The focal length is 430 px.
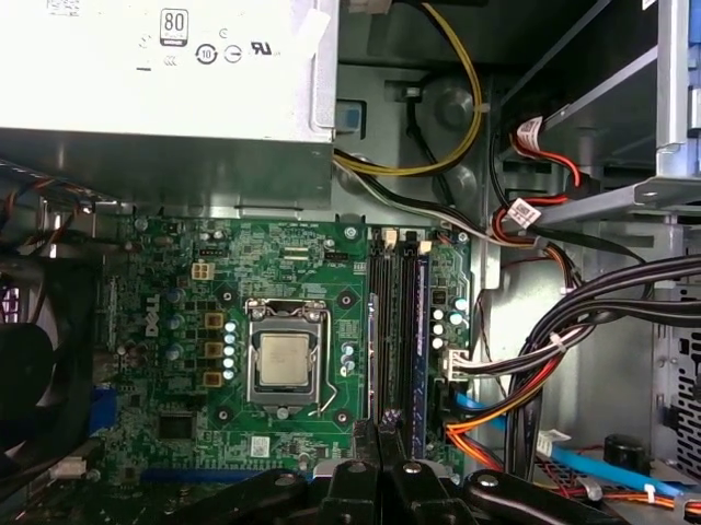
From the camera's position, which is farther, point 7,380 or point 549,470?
point 549,470

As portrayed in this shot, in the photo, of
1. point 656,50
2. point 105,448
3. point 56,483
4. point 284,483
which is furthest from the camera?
point 105,448

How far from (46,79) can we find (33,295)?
0.10m

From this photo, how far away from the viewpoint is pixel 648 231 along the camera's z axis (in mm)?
245

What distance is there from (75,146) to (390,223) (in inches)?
7.22

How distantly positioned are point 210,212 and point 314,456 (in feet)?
0.55

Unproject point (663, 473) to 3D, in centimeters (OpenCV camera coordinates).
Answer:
(19.1, 12.6, 26.2)

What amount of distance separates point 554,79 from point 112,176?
22.1 cm

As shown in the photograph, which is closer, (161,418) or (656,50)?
(656,50)

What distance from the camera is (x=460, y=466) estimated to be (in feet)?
0.91

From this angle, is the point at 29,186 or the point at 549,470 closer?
the point at 29,186

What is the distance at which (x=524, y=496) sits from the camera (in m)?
0.10

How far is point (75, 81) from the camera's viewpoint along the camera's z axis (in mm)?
132

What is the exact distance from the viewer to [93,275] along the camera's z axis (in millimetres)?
218

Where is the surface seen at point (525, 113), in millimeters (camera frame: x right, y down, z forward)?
(95, -84, 233)

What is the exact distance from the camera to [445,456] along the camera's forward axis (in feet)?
0.90

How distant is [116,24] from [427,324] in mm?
195

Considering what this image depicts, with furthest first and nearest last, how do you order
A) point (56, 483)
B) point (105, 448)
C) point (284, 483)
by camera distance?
point (105, 448) > point (56, 483) > point (284, 483)

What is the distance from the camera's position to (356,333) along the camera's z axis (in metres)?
0.28

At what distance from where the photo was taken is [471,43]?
24.9 cm

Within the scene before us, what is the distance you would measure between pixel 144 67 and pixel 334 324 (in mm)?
182

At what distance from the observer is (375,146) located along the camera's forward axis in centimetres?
29.0

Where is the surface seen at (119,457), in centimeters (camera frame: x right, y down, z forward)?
(-14.4, 11.9, 26.8)
